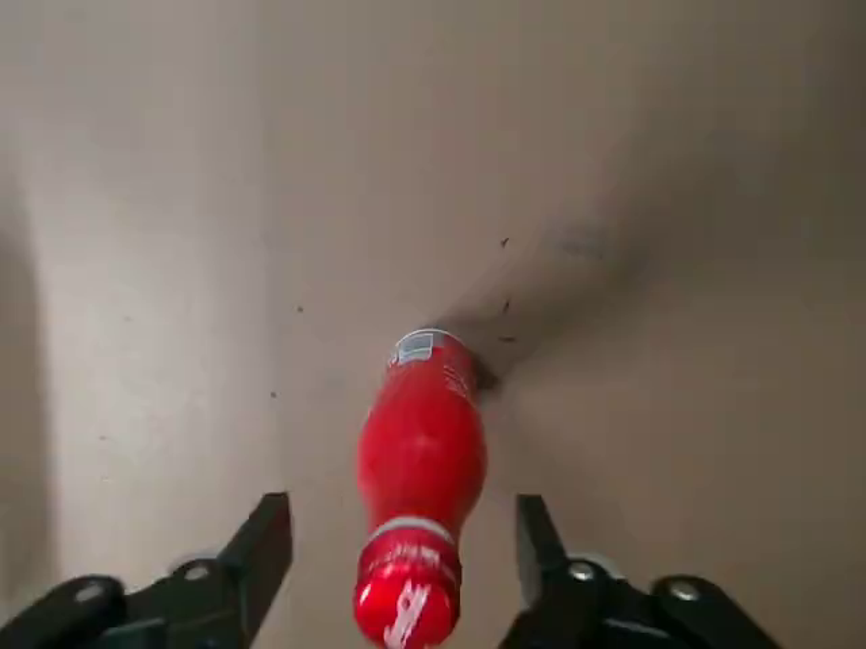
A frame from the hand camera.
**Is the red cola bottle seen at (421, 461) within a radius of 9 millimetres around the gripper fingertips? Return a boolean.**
False

